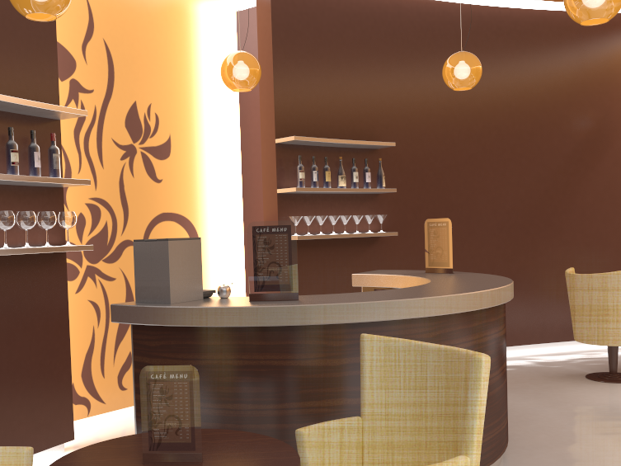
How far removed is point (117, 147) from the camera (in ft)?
20.1

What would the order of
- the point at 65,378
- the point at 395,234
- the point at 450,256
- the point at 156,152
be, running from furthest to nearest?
the point at 395,234
the point at 156,152
the point at 450,256
the point at 65,378

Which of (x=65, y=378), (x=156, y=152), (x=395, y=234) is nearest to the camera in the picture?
(x=65, y=378)

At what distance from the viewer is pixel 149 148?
639 centimetres

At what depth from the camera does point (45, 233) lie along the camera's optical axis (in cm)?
468

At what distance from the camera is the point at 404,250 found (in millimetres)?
7519

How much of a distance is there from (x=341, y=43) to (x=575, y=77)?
9.70 ft

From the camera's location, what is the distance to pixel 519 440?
492 centimetres

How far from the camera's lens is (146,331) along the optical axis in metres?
3.79

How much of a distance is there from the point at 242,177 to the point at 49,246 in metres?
3.53

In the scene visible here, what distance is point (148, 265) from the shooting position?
3858 millimetres

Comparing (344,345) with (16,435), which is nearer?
(344,345)

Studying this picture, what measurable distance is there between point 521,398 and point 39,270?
3955mm

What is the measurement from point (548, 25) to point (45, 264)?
6.17 meters

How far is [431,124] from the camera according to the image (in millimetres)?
7708

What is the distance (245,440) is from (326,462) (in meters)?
0.39

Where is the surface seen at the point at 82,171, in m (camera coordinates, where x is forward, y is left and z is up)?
(5.84, 1.84, 0.50)

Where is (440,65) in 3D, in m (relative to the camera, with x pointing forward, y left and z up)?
(7.77, -1.36, 1.75)

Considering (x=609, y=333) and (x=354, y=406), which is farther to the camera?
(x=609, y=333)

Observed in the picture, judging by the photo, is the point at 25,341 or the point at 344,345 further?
the point at 25,341

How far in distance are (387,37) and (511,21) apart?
1619 millimetres

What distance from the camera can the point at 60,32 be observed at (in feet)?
18.8

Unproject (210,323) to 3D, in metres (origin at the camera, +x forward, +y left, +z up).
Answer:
(3.58, 0.49, -0.45)
